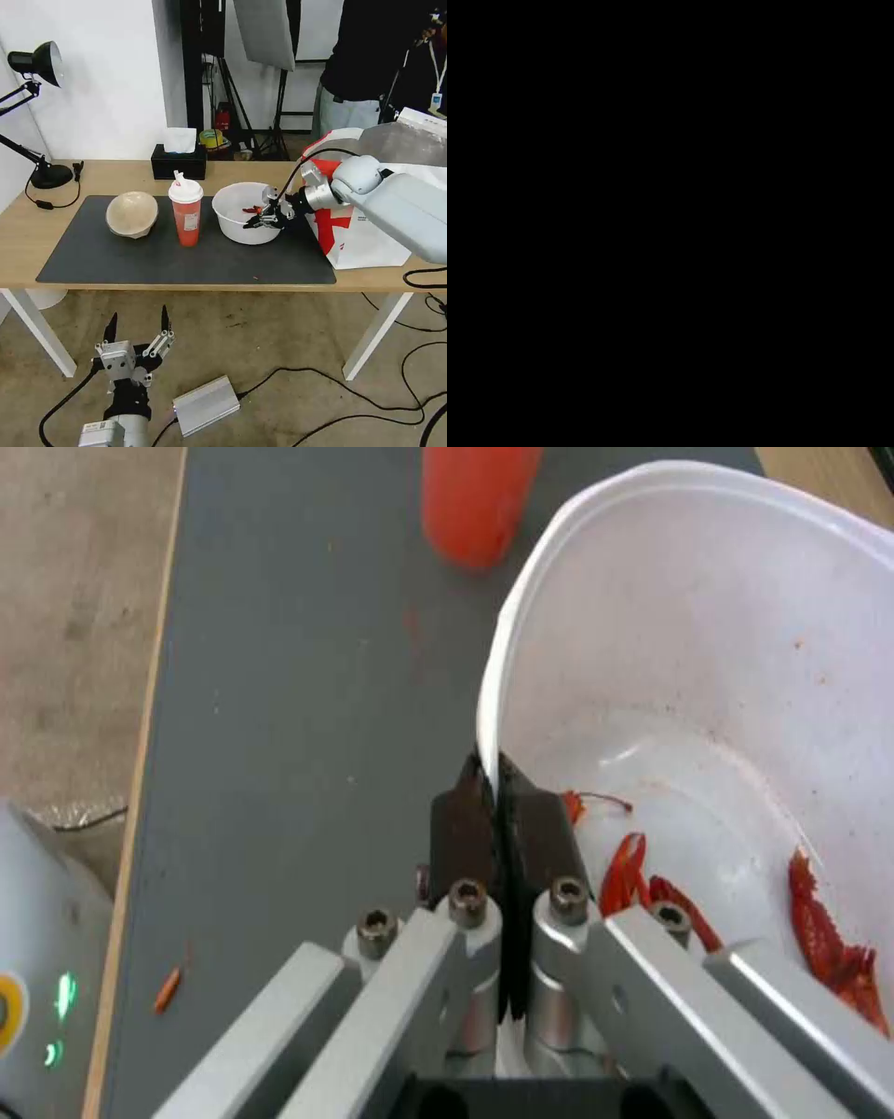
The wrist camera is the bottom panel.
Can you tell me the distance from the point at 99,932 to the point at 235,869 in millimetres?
730

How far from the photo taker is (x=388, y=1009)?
65 mm

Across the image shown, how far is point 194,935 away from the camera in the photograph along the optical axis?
177 millimetres

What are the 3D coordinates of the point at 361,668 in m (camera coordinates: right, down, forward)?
(-0.043, -0.042, 0.225)

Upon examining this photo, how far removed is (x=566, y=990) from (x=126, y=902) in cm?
17.5

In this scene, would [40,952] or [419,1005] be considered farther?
[40,952]

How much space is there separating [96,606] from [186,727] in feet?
3.689

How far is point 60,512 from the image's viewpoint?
1.109m

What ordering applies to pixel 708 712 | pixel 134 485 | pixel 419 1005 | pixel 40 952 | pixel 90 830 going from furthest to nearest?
pixel 134 485 → pixel 90 830 → pixel 40 952 → pixel 708 712 → pixel 419 1005

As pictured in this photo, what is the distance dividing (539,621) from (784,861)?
0.148 meters

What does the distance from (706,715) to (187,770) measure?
243 mm

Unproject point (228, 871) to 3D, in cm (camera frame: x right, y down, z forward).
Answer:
(-9.0, 2.8, 18.6)

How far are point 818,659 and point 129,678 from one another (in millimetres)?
1184

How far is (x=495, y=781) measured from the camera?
0.126 m

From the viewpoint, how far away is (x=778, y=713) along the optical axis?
0.206m

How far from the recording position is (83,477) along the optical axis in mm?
1154

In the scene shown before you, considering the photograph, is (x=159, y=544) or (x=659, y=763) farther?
(x=159, y=544)

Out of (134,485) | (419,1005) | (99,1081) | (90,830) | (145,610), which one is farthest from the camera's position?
(134,485)

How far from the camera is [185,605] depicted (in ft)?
0.735

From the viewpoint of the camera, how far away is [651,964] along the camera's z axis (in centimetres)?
6.9

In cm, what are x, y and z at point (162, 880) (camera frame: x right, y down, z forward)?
(-11.6, 3.0, 18.2)

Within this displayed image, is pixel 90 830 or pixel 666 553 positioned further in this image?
pixel 90 830

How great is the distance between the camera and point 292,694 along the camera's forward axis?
21.6cm
